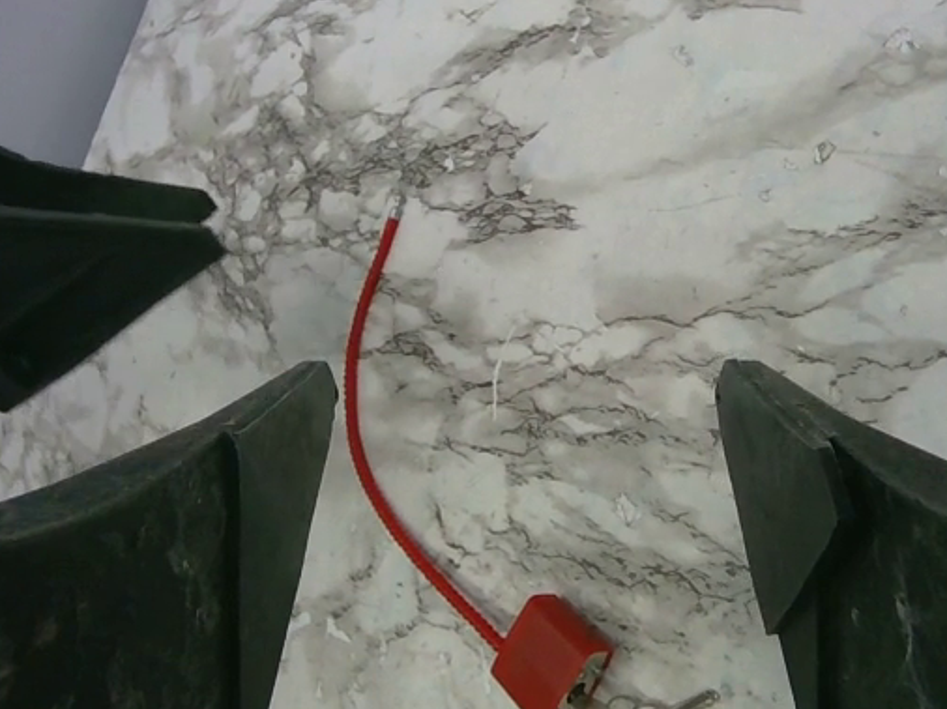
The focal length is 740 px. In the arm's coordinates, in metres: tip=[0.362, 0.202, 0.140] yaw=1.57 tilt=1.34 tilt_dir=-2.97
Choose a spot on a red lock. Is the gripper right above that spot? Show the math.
Red lock: pixel (549, 665)
Going straight down, the gripper lands at: (746, 459)
Gap right in the picture ≈ -0.068 m
Gap up in the picture ≈ -0.062 m
Picture right, in the arm's axes = (cos(yaw), sin(yaw)) = (cos(1.57), sin(1.57)) = (0.001, 1.000)
Picture up, in the arm's axes = (-sin(yaw), cos(yaw)) = (-1.000, 0.001)
Move = gap right × picture right + gap up × picture up = -0.068 × (0.001, 1.000) + (-0.062) × (-1.000, 0.001) = (0.062, -0.068) m
Goal = tip + move = (0.362, 0.202) + (0.062, -0.068) = (0.424, 0.134) m
Length of the move = √(0.062² + (-0.068)²) = 0.092 m
Lined up (within 0.02 m)? 0.092 ≥ 0.02, so no
